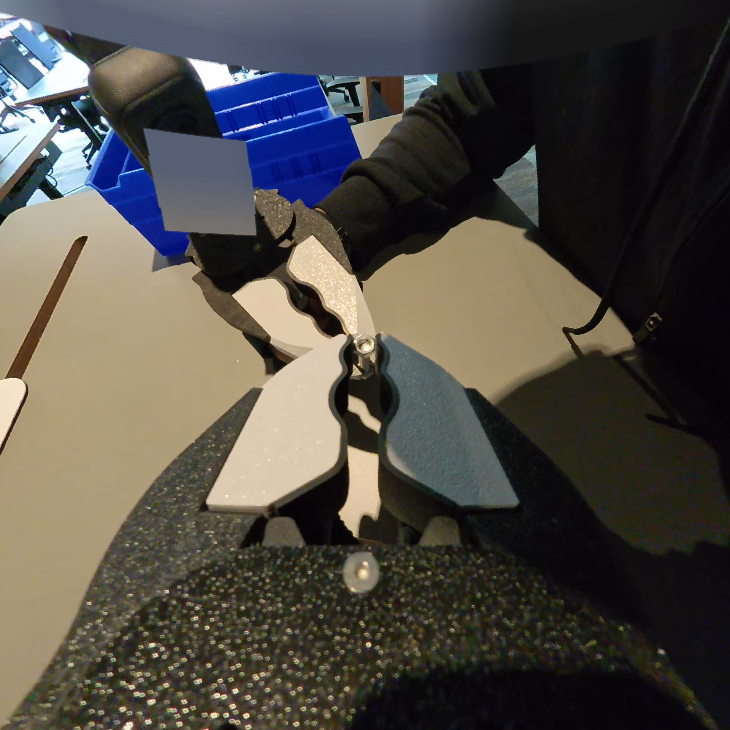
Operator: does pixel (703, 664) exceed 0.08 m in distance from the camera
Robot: yep
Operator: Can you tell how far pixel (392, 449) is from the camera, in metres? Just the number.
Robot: 0.076
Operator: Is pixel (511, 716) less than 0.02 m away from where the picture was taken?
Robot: nope
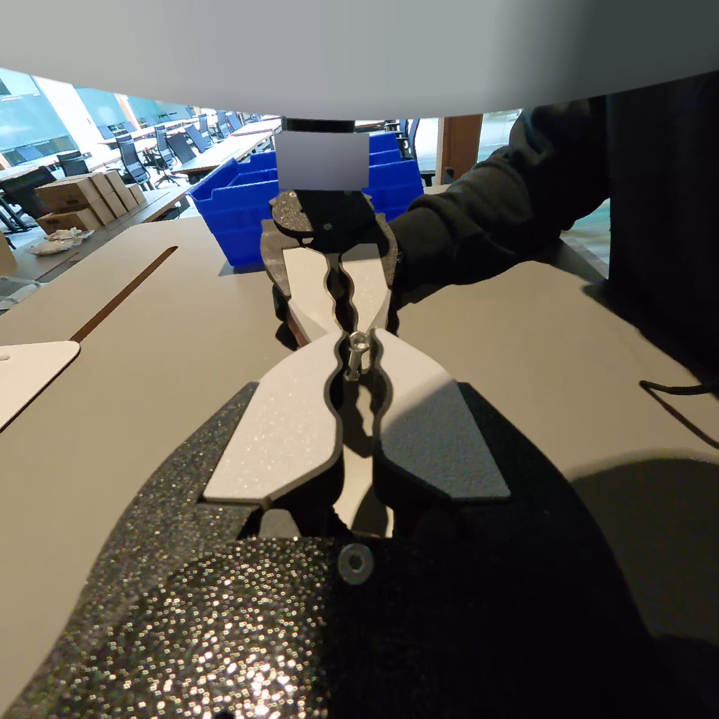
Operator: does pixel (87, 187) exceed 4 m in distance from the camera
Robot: nope
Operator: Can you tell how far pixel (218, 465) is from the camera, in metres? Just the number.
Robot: 0.070
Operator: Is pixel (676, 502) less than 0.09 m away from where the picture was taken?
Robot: nope
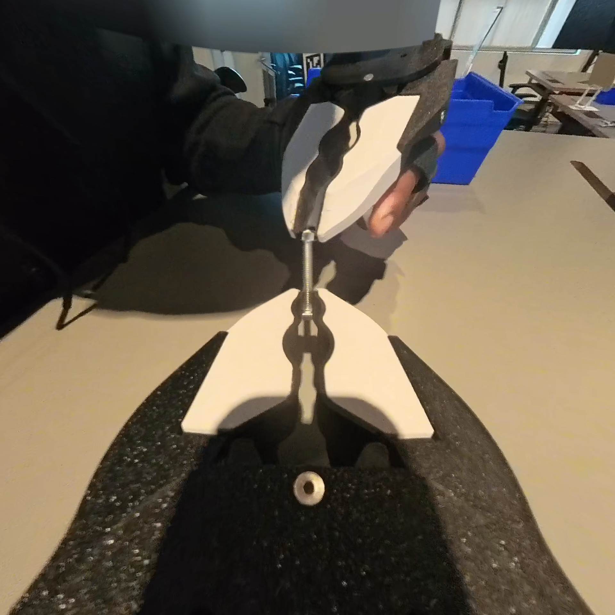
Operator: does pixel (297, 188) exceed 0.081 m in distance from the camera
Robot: yep
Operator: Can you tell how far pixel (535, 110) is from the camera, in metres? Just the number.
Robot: 3.000
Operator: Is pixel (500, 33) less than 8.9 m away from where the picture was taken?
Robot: yep
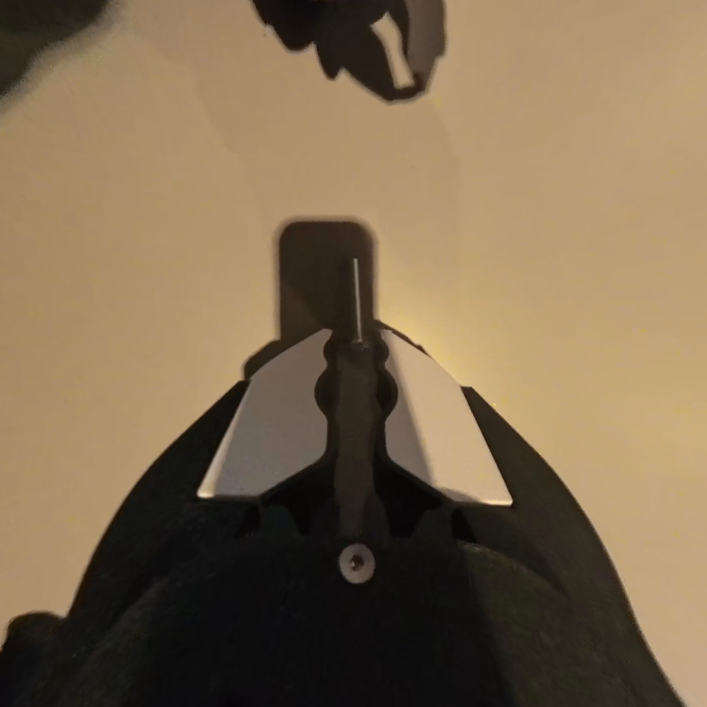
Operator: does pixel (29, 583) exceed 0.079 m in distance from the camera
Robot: yep
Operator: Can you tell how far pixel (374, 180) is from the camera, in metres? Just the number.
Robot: 0.149
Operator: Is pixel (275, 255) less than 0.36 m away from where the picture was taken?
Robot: yep
